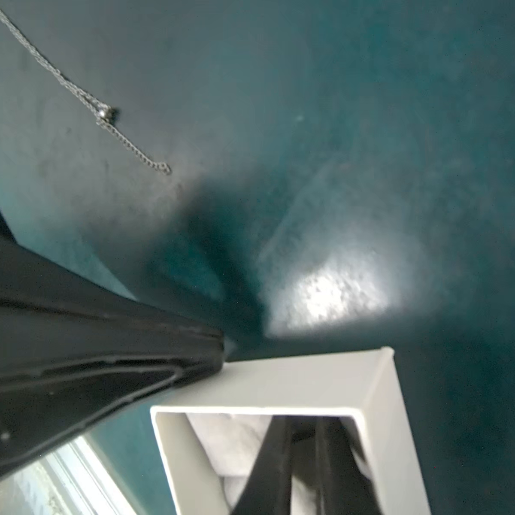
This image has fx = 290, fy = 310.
The gap between the jaw tips and the white box located at (347, 383) is about 29 millimeters.
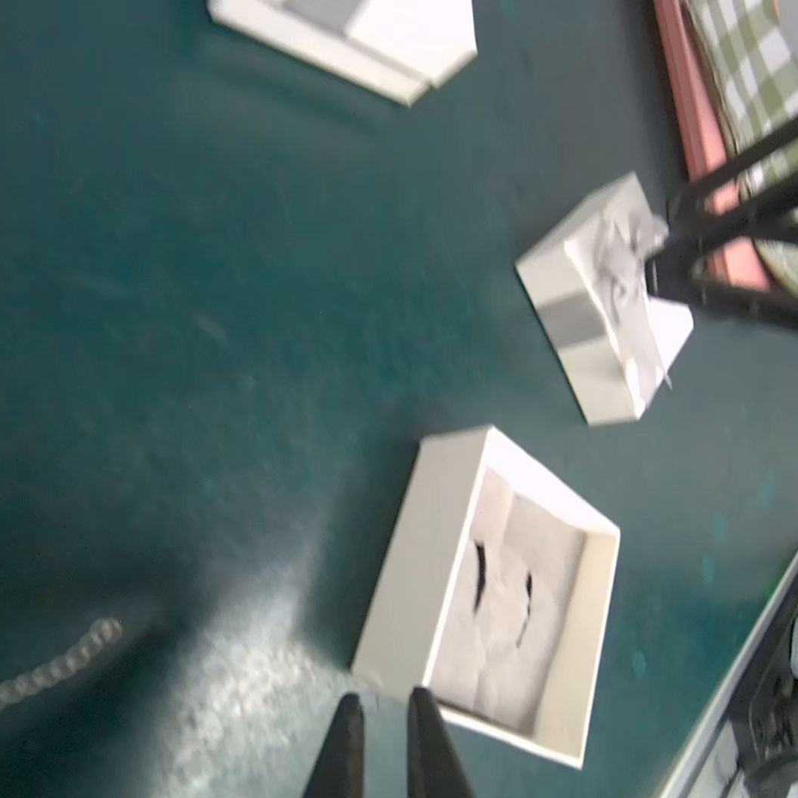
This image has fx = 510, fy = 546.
The gap between the jaw tips and the white cardboard jewelry box located at (395, 45) is about 171 millimeters.
